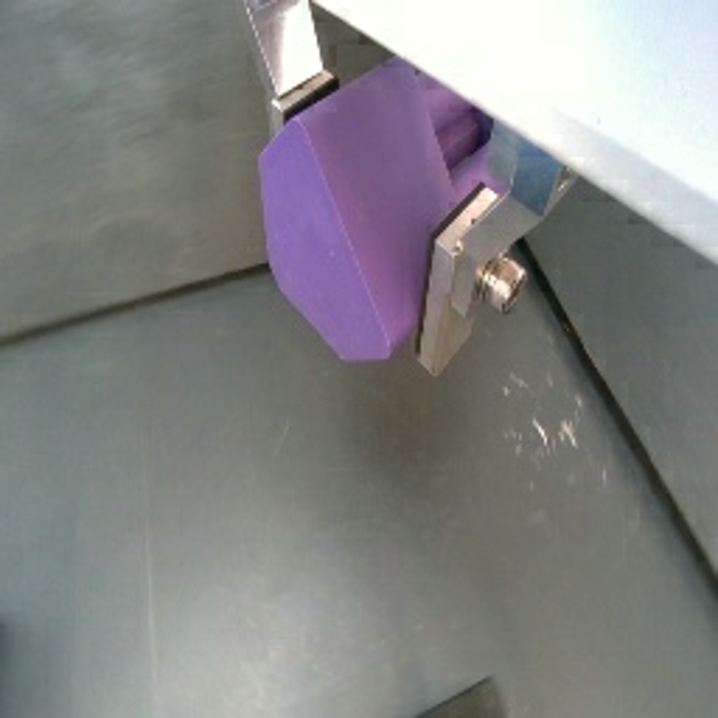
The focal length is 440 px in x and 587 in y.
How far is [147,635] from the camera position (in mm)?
196

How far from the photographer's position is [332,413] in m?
0.244

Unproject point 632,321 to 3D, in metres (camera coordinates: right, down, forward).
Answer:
(0.153, -0.015, 0.236)

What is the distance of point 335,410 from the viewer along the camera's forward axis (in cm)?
24.5

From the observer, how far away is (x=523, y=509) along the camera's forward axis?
221 millimetres

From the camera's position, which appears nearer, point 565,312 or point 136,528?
point 136,528

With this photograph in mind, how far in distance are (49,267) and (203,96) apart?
120 mm

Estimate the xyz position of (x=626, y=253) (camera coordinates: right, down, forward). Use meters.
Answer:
(0.155, -0.044, 0.243)

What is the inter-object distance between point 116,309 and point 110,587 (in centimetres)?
13.0

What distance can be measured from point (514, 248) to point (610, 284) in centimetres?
6.7

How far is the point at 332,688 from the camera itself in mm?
187

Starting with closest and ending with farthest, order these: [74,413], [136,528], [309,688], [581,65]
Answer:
[581,65] → [309,688] → [136,528] → [74,413]

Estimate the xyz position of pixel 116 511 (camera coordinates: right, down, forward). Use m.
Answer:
(-0.119, 0.058, 0.221)

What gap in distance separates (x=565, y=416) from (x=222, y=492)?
18.8cm

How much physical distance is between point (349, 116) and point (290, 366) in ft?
0.520

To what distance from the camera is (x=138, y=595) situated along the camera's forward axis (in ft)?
0.666

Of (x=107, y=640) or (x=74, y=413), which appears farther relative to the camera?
(x=74, y=413)

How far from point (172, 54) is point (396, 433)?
208 mm

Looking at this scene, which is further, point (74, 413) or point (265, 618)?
point (74, 413)

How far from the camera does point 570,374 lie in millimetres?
255

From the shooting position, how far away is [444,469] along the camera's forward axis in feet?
0.754

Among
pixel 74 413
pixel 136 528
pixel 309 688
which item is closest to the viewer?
pixel 309 688

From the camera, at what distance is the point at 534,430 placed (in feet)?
0.786
